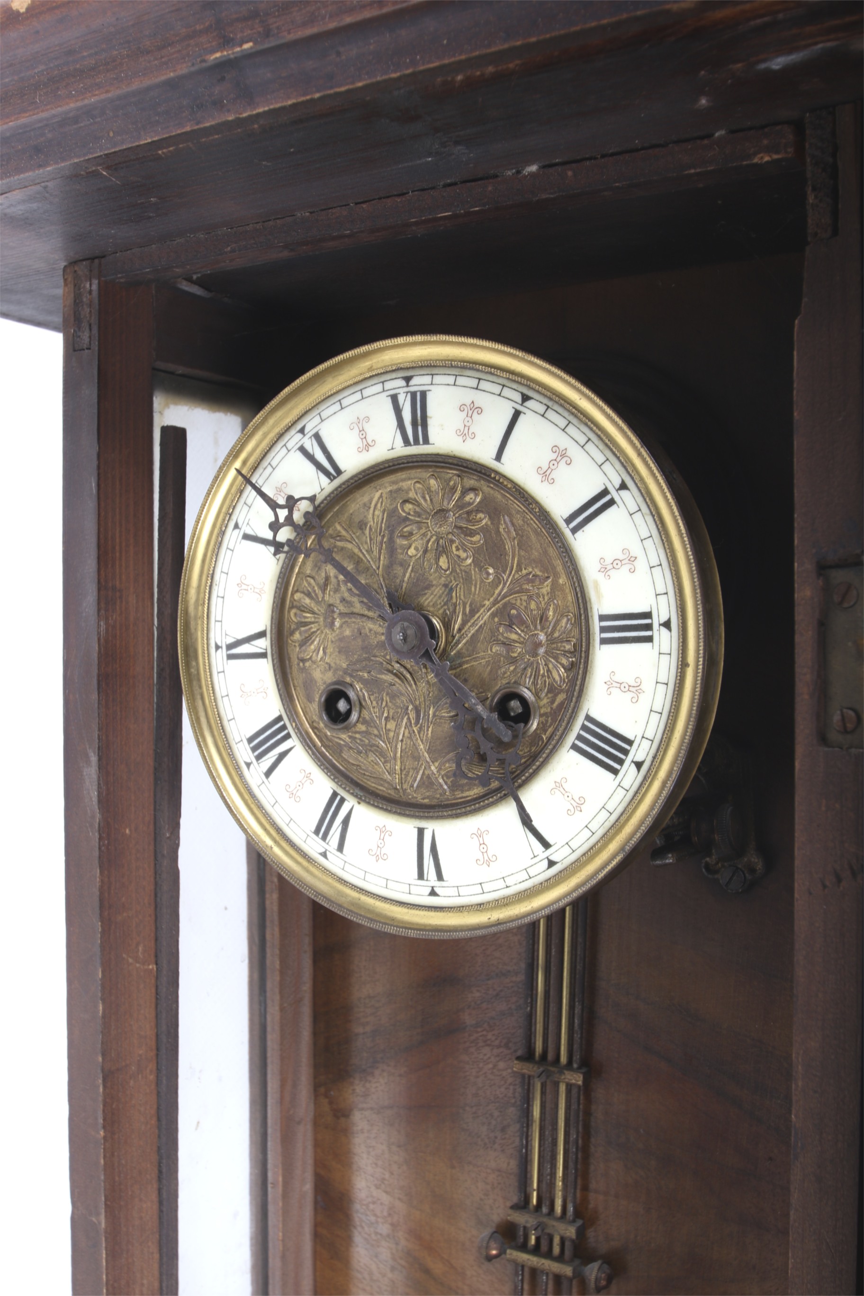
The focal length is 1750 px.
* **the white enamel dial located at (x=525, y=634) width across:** 16 cm
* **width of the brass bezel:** 17 cm
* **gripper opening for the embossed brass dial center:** 10 cm
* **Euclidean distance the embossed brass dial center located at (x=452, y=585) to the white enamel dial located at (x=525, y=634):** 3 cm
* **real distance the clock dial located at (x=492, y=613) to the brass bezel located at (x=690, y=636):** 6 cm
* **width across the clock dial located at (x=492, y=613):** 17 cm
